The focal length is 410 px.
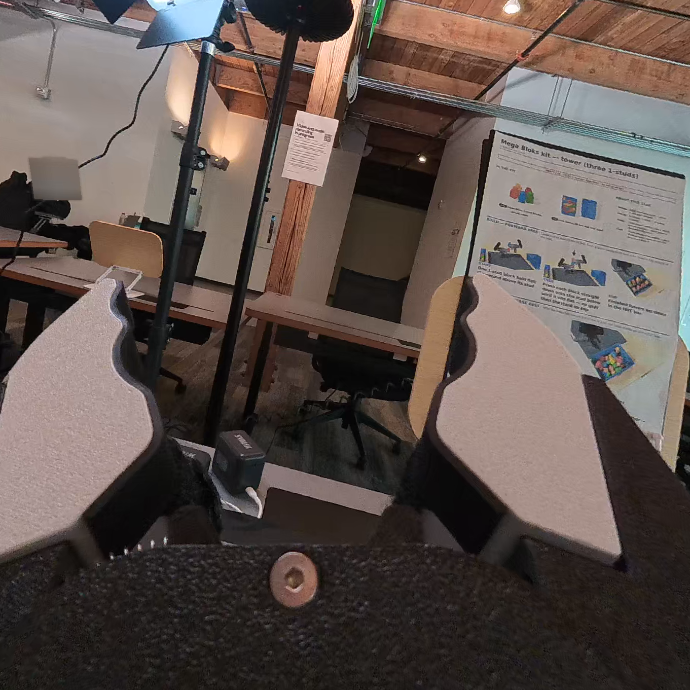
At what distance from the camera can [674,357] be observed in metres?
0.597

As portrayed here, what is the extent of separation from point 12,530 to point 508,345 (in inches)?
3.82

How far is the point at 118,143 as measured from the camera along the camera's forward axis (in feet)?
13.450

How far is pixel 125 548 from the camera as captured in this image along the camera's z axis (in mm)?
69

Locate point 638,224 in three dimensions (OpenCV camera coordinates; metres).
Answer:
(0.400, -0.177, 0.608)

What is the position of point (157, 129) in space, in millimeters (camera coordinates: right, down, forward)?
(-2147, -2475, 4124)

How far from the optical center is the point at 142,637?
1.86 inches

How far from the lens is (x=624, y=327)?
0.589 meters

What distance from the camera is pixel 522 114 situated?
415.5 centimetres

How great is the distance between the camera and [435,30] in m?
3.546

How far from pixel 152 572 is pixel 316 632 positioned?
0.069 feet

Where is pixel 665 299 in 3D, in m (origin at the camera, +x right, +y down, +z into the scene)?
(0.418, -0.070, 0.600)

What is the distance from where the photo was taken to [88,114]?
13.108ft

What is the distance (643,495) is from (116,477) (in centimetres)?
8.2

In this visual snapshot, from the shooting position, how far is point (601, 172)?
2.006 ft
